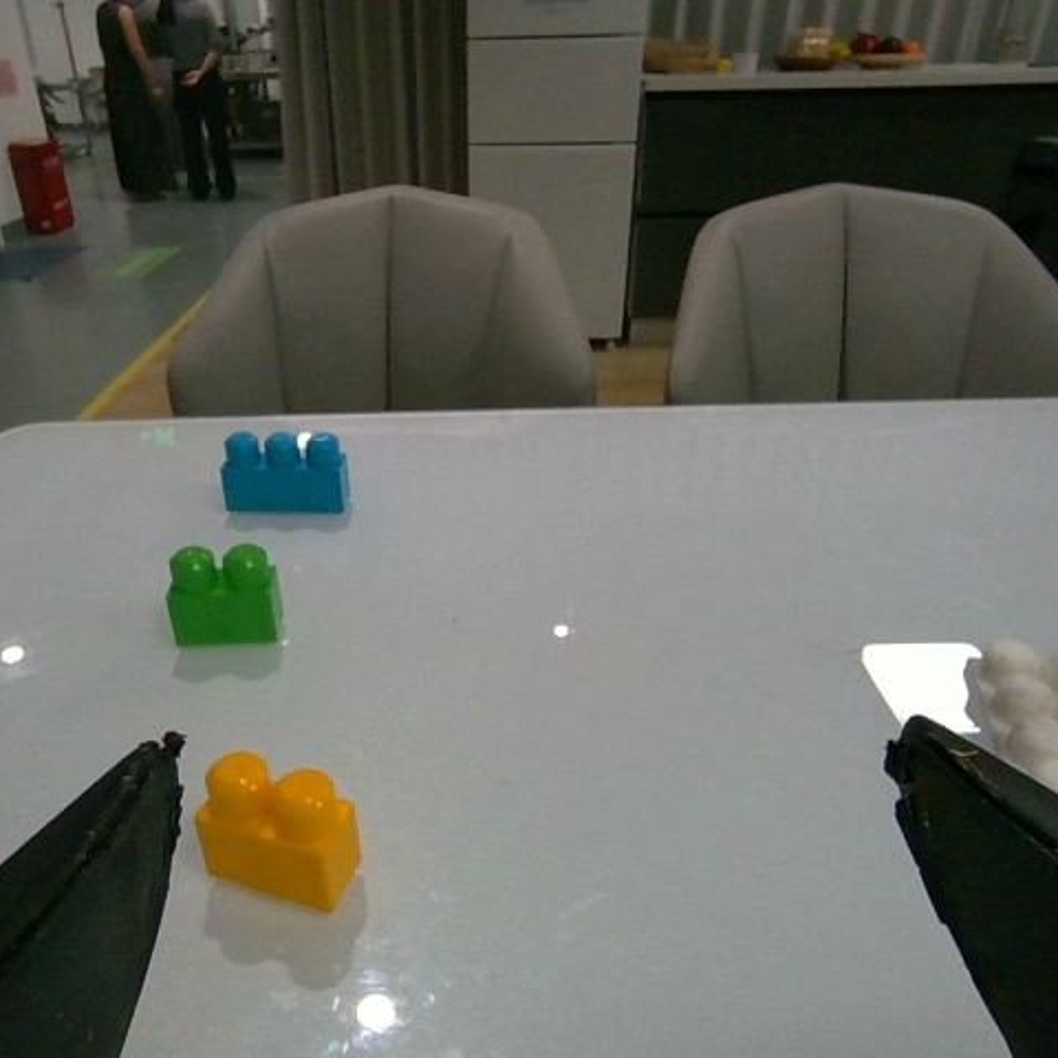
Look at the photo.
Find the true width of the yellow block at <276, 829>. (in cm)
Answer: 7.2 centimetres
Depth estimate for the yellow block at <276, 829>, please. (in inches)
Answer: 14.5 inches
